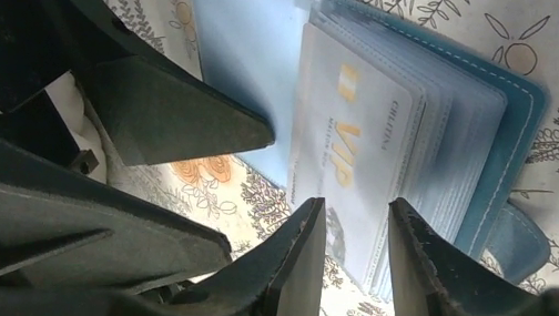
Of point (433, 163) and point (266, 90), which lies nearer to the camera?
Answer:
Point (433, 163).
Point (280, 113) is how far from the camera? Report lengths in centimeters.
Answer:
20.7cm.
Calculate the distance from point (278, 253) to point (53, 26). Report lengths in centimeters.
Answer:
16.4cm.
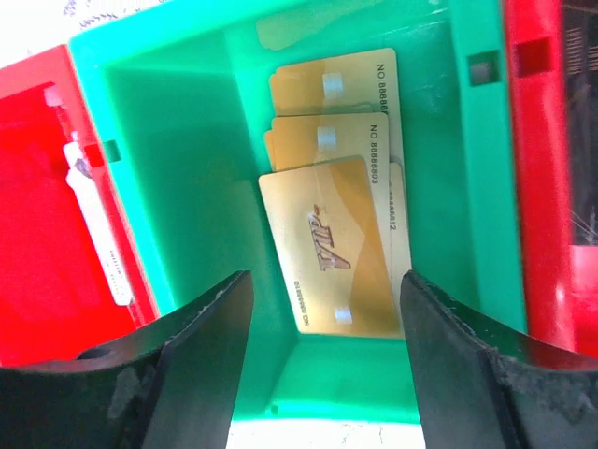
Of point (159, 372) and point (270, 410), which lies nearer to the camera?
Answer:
Point (159, 372).
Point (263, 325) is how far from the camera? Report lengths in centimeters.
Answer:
19.6cm.
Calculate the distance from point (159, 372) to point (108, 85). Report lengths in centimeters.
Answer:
9.7cm.
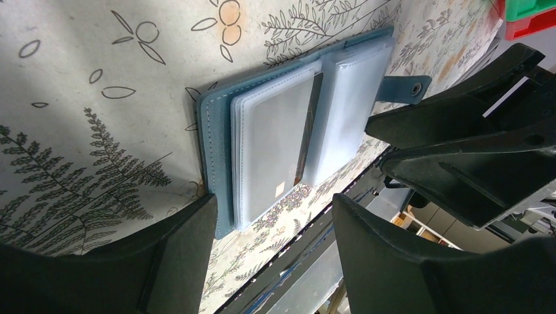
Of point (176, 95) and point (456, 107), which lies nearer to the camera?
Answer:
Point (176, 95).
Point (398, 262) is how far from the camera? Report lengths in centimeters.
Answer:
6.9cm.
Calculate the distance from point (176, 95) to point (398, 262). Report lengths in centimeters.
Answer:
9.1cm.
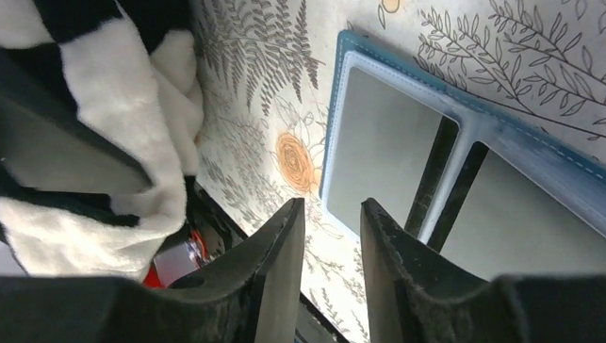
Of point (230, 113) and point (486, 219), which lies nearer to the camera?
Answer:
Point (486, 219).
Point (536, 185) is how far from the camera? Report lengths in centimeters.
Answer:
11.8cm.
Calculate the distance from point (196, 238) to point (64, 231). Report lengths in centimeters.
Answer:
24.4cm.
